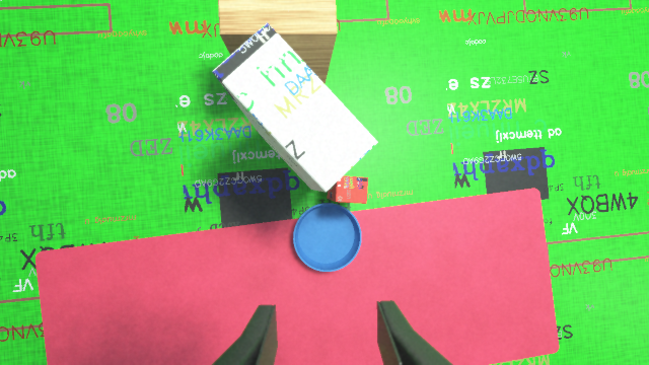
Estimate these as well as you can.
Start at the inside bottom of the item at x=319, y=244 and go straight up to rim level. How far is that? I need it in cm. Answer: 1.7 centimeters.
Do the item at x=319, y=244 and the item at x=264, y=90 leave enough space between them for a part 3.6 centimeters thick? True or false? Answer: False.
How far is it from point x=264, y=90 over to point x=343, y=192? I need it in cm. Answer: 14.8 centimeters.
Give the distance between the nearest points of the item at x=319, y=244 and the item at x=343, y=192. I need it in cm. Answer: 0.4 centimeters.
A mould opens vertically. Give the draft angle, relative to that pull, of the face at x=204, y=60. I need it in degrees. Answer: 90°.
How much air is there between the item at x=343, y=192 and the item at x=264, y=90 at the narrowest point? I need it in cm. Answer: 0.4 centimeters.
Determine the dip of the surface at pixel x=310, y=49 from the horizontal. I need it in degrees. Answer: 90°.
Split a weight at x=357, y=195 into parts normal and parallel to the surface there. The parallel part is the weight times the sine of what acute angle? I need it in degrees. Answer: 0°.
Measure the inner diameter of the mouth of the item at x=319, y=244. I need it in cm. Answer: 7.5 centimeters.
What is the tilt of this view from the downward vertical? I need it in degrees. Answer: 5°.
